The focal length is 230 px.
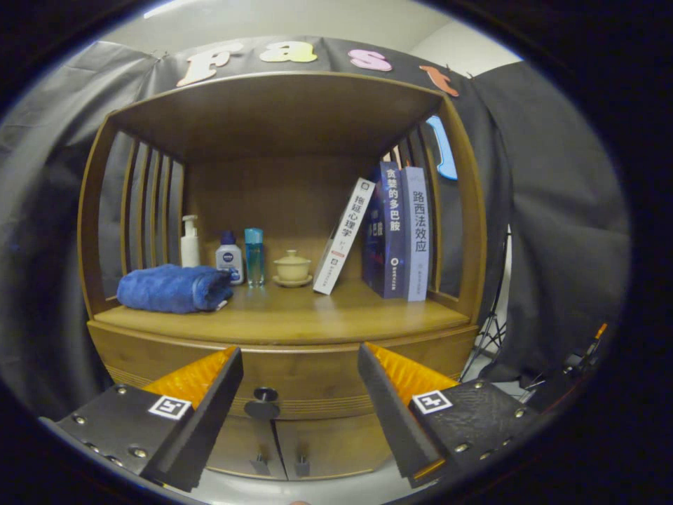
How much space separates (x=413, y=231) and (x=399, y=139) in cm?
25.5

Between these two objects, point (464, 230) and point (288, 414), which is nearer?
point (288, 414)

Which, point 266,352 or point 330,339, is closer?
point 266,352

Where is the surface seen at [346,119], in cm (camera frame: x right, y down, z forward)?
(3.0, -27.9, 35.6)

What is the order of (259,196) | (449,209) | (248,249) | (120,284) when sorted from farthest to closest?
1. (449,209)
2. (259,196)
3. (248,249)
4. (120,284)

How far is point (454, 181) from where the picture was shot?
0.69 m

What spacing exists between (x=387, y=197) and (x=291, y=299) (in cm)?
25.4

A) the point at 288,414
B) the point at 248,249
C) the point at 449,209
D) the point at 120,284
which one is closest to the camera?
the point at 288,414

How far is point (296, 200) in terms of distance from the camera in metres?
0.55

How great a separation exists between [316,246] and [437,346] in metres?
0.40

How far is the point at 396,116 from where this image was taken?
336 mm

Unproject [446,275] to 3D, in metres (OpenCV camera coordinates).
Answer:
(0.367, 0.083, 0.694)

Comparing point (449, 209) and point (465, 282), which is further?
point (449, 209)

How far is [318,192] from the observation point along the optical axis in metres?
0.56

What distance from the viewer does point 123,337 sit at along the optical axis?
0.568 feet

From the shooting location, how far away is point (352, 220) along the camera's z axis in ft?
1.33

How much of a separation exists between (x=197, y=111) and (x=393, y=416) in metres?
0.46

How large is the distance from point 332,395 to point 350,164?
22.76 inches

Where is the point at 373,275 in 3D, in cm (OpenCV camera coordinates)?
(7.4, 5.1, 45.0)

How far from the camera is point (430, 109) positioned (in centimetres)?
29.2

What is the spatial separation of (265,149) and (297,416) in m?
0.59

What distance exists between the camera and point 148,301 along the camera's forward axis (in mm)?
233

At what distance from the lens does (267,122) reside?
0.34 metres
